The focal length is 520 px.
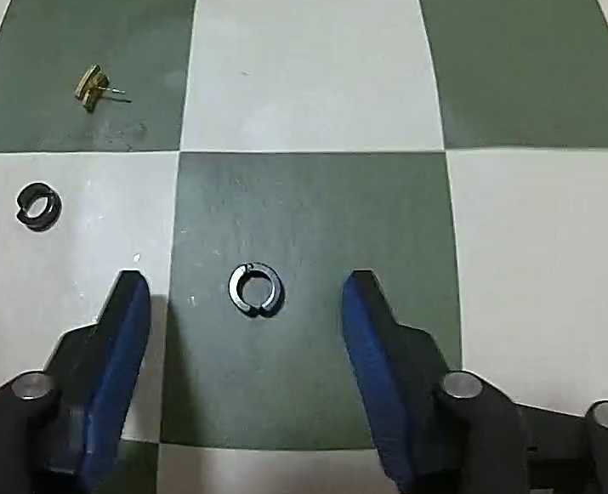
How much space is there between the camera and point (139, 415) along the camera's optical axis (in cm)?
12.3

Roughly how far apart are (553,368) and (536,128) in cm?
7.0

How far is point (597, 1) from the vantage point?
0.16m

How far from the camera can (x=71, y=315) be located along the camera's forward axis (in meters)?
0.13

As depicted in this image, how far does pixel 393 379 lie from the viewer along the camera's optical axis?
82 mm

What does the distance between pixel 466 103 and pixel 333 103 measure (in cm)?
4.0

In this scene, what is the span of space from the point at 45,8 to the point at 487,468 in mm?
188

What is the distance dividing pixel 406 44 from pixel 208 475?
13.5 centimetres

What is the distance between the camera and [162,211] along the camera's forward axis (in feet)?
0.45

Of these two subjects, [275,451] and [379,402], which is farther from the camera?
[275,451]

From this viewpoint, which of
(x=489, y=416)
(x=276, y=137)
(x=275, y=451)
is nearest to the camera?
(x=489, y=416)

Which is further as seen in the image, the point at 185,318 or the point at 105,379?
the point at 185,318

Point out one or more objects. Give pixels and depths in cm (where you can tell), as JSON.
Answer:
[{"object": "gold stud", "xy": [93, 88], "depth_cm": 14.3}, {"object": "black ring", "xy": [255, 290]}, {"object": "checkered desk", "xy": [309, 50], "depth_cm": 15.1}]

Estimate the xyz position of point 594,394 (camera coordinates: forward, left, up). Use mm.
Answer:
(125, -80, -44)

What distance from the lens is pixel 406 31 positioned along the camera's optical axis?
0.505ft

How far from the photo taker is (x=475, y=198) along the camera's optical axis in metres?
0.14

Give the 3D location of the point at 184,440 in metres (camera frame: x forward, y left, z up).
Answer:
(0.122, 0.028, -0.049)

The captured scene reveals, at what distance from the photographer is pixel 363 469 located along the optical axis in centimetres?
12.1
